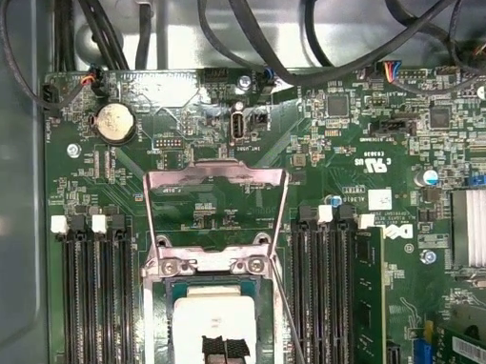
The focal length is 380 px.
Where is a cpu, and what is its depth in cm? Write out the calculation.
Location: (207, 322)
Edge pixels: (171, 331), (255, 326)
Size in the image = sqrt((255 - 171)^2 + (331 - 326)^2) = 84 px
Real size: about 4.5 cm
Distance = focal length * real size / size in the image = 380 * 4.5 / 84 = 20.4 cm
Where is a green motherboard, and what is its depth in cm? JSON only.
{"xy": [347, 158], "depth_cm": 21.2}
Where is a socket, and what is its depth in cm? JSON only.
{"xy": [205, 261], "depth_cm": 20.4}
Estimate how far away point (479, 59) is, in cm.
20.7
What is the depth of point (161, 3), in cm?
22.4
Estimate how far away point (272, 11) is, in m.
0.225
